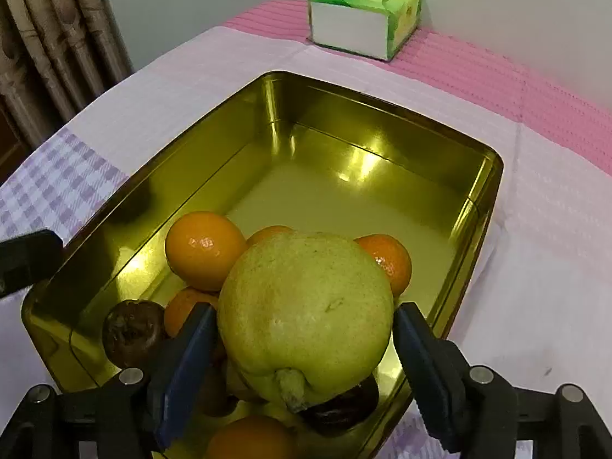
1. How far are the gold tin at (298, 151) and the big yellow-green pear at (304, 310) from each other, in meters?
0.166 meters
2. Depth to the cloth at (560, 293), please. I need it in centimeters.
16.3 centimeters
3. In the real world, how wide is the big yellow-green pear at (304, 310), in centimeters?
5.5 centimeters
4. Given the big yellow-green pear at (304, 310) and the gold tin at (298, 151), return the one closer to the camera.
the big yellow-green pear
